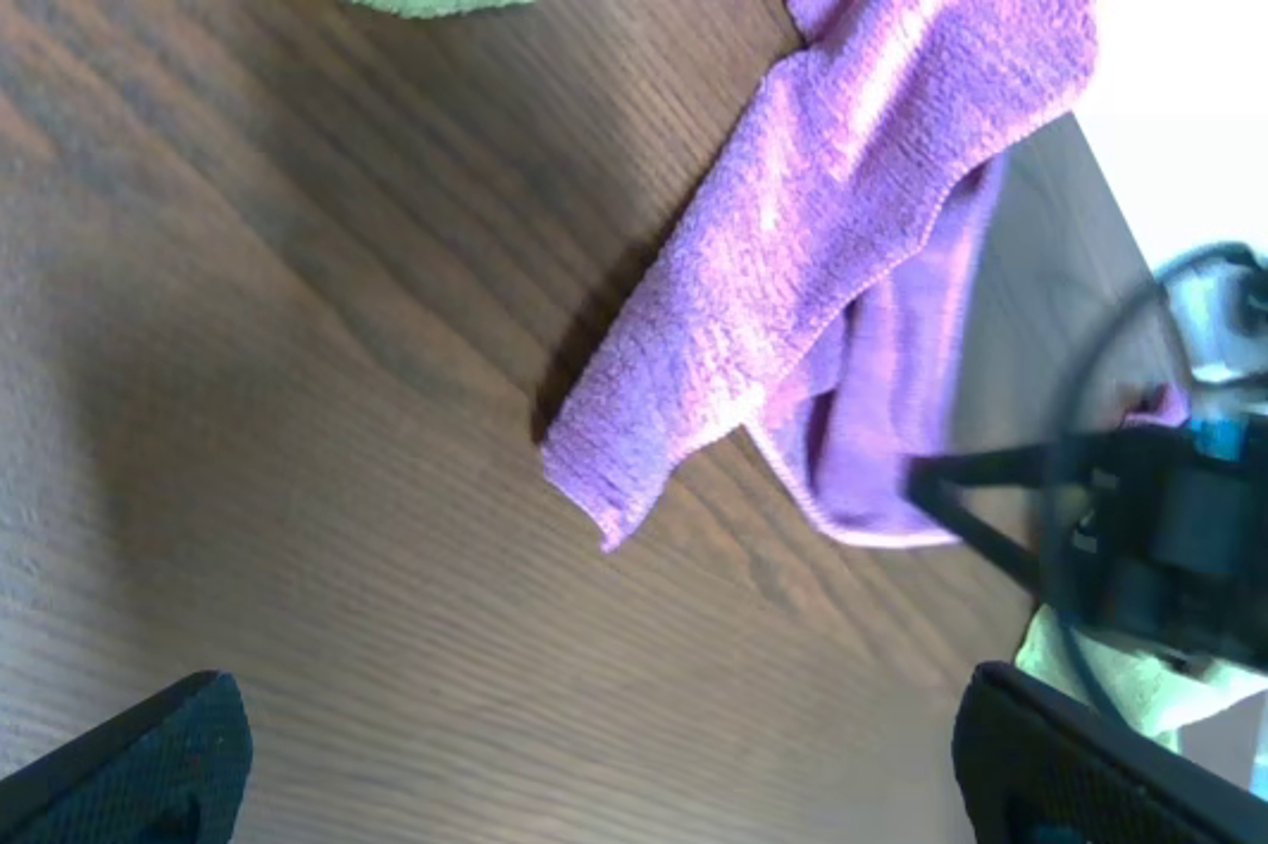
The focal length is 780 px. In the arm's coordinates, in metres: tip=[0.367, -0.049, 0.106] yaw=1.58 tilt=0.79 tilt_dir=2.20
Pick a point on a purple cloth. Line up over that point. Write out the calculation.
Purple cloth: pixel (785, 334)
Spot straight below the gripper: (273, 553)
Offset right in the picture: about 0.164 m
Offset up in the picture: about 0.061 m
Picture right, in the arm's axes = (cos(yaw), sin(yaw)) = (cos(1.58), sin(1.58)) = (-0.009, 1.000)
Picture up, in the arm's axes = (-sin(yaw), cos(yaw)) = (-1.000, -0.009)
Move = offset right * picture right + offset up * picture up = 0.164 * (-0.009, 1.000) + 0.061 * (-1.000, -0.009) = (-0.062, 0.163) m
New position = tip + move = (0.367, -0.049) + (-0.062, 0.163) = (0.305, 0.114) m
Length of the move = sqrt((-0.062)^2 + 0.163^2) = 0.174 m
Lined up to begin with (within 0.02 m)? 0.174 >= 0.02, so no
